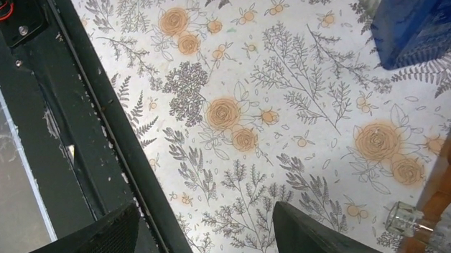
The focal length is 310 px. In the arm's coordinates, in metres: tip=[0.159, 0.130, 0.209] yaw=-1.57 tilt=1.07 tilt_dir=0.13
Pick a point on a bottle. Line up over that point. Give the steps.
Bottle: pixel (419, 24)
Spot straight below the gripper: (252, 218)
Gap right in the image ≈ 0.151 m
Gap up in the image ≈ 0.152 m
Image right, in the arm's axes = (cos(yaw), sin(yaw)) = (cos(-1.57), sin(-1.57)) = (0.001, -1.000)
Image up, in the arm's axes = (-sin(yaw), cos(yaw)) = (1.000, 0.001)
Move = gap right × image right + gap up × image up = 0.151 × (0.001, -1.000) + 0.152 × (1.000, 0.001) = (0.152, -0.151) m
New position = tip + move = (0.159, 0.130) + (0.152, -0.151) = (0.311, -0.021) m
Length of the move = √(0.152² + (-0.151)²) = 0.214 m
Lined up before moving (within 0.02 m)? 0.214 ≥ 0.02, so no
